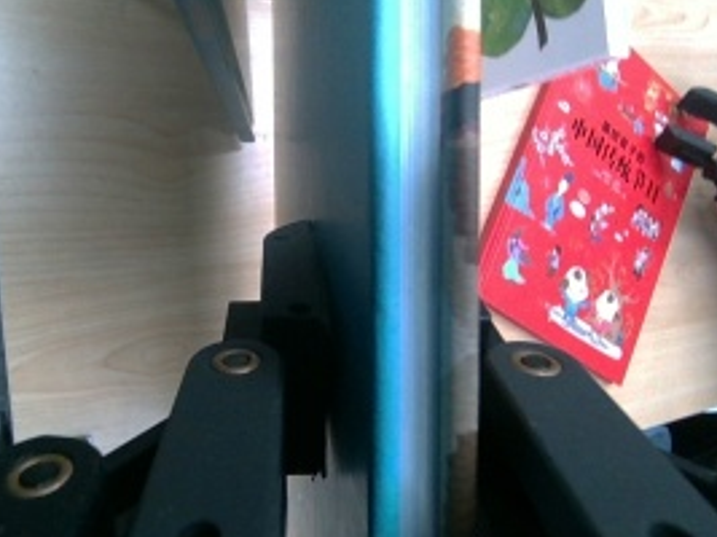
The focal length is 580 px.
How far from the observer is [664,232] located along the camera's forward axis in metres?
0.515

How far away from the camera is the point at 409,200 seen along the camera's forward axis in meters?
0.063

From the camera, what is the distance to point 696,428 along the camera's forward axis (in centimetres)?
62.6

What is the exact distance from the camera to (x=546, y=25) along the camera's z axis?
1.038ft

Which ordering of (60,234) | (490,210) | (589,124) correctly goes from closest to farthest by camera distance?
(60,234) < (490,210) < (589,124)

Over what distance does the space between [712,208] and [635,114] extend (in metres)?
0.140

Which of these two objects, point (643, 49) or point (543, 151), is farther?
point (643, 49)

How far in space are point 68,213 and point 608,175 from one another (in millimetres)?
395

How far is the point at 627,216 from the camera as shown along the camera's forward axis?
0.489m

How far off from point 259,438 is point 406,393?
1.6 centimetres

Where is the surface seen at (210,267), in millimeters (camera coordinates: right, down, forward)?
(-85, -1, 326)

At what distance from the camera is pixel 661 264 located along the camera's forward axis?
51.4 cm

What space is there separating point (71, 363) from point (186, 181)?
0.380ft

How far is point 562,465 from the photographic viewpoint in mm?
60

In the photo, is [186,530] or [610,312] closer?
[186,530]

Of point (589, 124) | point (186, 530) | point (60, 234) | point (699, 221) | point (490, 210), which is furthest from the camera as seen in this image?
point (699, 221)

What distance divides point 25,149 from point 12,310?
8.1 cm

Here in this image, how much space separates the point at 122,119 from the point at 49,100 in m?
0.037

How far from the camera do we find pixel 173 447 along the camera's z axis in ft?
0.193

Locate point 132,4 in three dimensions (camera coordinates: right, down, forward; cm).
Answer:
(-12.2, -14.3, 30.0)

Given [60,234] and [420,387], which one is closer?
[420,387]

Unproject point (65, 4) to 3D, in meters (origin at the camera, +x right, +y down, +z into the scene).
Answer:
(-0.151, -0.137, 0.283)

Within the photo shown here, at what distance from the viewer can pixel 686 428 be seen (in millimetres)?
630
